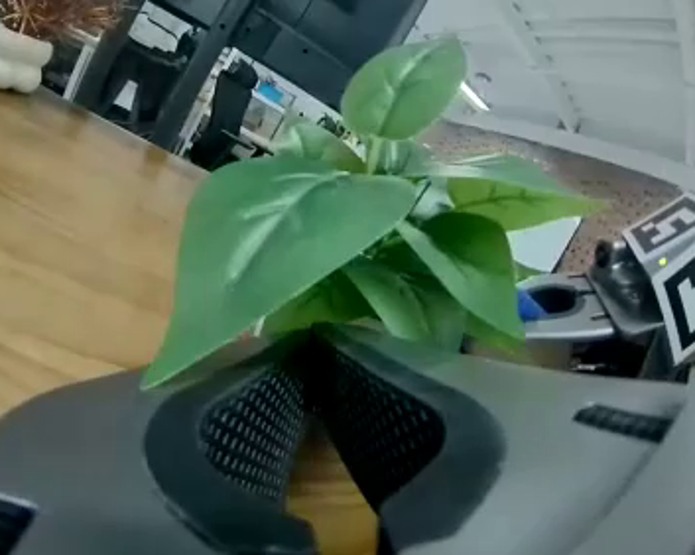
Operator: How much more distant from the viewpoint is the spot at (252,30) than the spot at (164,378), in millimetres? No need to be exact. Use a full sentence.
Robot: The camera's distance to the spot at (252,30) is greater than its distance to the spot at (164,378) by 452 millimetres.
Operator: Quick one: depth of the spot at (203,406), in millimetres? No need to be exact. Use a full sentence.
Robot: From the viewpoint of this photo, the spot at (203,406) is 67 millimetres away.
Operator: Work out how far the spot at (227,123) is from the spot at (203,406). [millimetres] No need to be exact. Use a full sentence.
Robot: The spot at (203,406) lies at a distance from the spot at (227,123) of about 2149 millimetres.
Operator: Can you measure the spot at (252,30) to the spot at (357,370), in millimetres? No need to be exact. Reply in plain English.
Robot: Straight-line distance, the spot at (252,30) to the spot at (357,370): 784 millimetres.
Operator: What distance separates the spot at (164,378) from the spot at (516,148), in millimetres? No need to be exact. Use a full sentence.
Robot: The spot at (164,378) and the spot at (516,148) sit about 4839 millimetres from each other.
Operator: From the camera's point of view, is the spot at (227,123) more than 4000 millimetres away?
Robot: No
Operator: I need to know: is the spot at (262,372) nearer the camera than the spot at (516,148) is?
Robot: Yes
